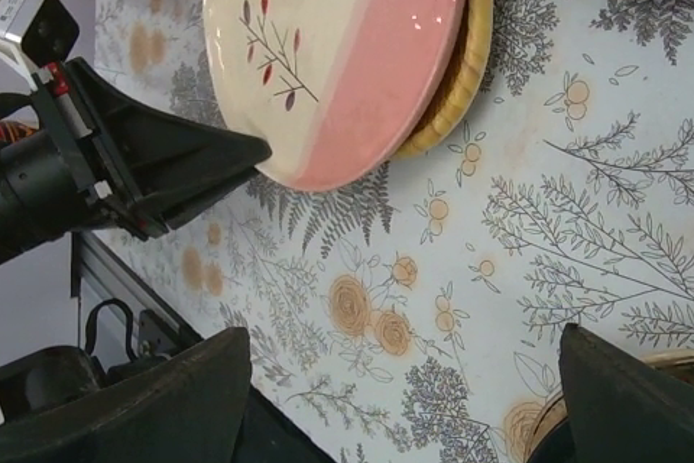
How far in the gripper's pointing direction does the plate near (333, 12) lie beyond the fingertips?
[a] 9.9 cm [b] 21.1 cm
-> [b] 21.1 cm
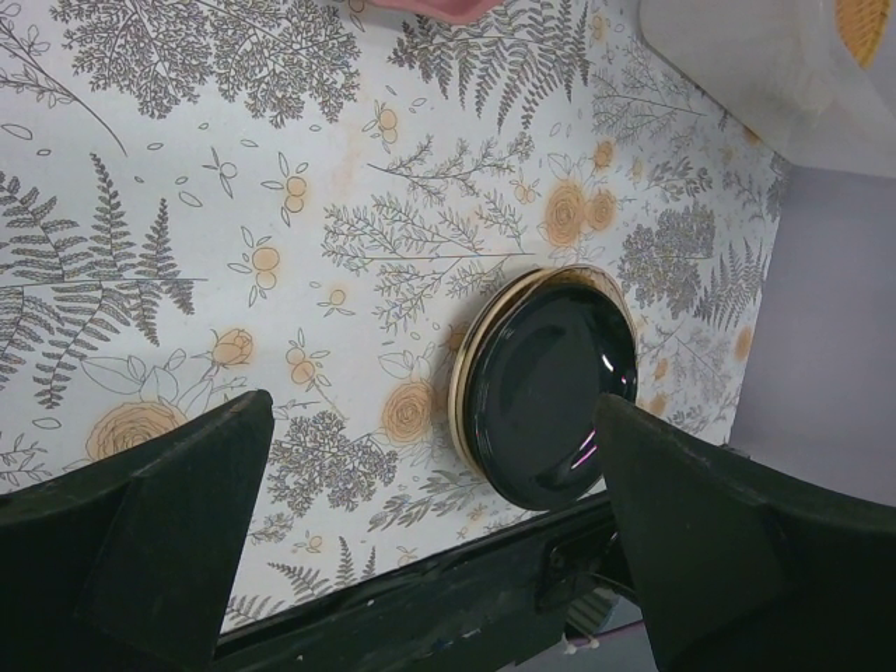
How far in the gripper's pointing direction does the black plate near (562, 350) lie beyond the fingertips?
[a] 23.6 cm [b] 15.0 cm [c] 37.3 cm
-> [b] 15.0 cm
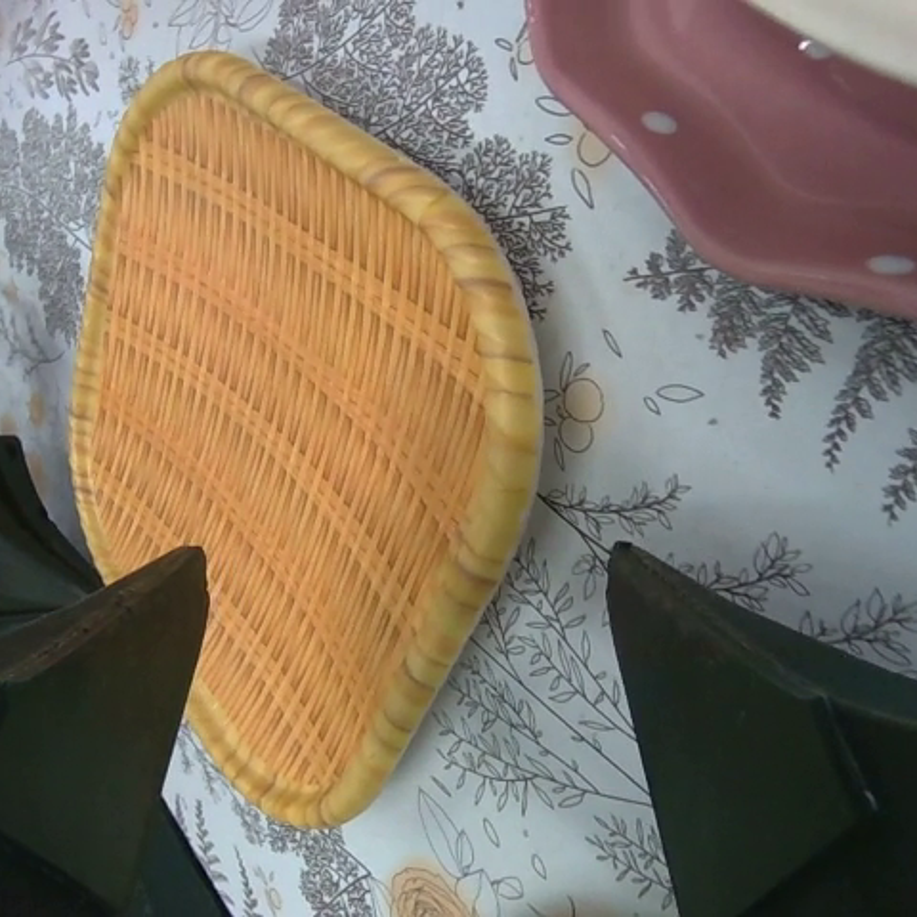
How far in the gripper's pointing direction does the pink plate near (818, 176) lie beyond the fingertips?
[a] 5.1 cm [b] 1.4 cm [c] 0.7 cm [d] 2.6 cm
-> [d] 2.6 cm
